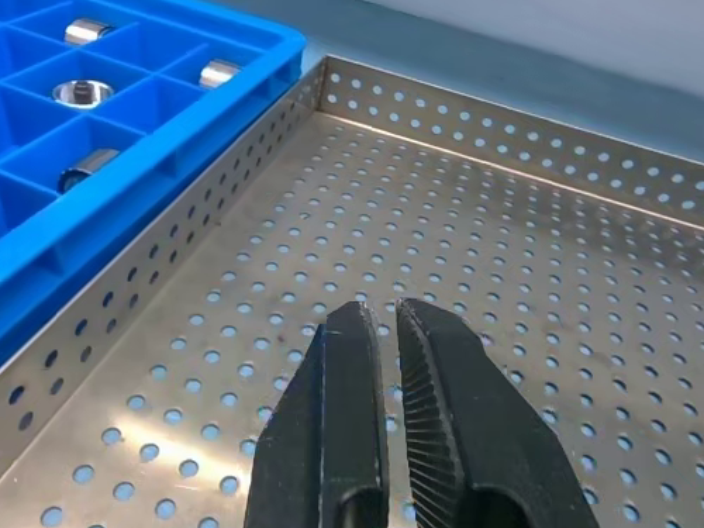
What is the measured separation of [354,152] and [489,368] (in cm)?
31.3

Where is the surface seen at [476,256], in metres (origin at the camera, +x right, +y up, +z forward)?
(0.069, 0.004, 0.318)

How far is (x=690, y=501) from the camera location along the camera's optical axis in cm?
22.6

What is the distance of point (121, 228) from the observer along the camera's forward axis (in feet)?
0.783

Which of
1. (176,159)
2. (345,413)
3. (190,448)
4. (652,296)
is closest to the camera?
(345,413)

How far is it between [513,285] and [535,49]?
0.350 metres

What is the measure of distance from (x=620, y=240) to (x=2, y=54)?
0.410 m

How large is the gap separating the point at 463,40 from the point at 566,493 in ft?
1.803

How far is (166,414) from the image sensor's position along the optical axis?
0.688 feet

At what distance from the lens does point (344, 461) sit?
0.201ft

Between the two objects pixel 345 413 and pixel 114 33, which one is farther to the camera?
pixel 114 33

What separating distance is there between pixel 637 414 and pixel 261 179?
0.753 feet

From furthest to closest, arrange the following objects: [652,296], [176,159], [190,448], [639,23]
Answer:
[639,23] > [652,296] > [176,159] > [190,448]

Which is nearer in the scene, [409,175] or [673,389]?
[673,389]

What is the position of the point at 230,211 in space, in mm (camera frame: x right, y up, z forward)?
(-67, 29, 304)

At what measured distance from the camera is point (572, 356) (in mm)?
273

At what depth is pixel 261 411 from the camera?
0.219 meters

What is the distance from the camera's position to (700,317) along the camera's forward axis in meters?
0.313

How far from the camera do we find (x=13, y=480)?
178mm

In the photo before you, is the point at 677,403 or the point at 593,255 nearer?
the point at 677,403

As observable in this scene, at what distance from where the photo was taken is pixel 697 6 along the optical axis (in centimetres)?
49.3

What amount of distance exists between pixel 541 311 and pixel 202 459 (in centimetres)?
18.5

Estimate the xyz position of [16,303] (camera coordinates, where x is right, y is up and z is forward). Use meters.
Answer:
(-0.119, -0.014, 0.189)
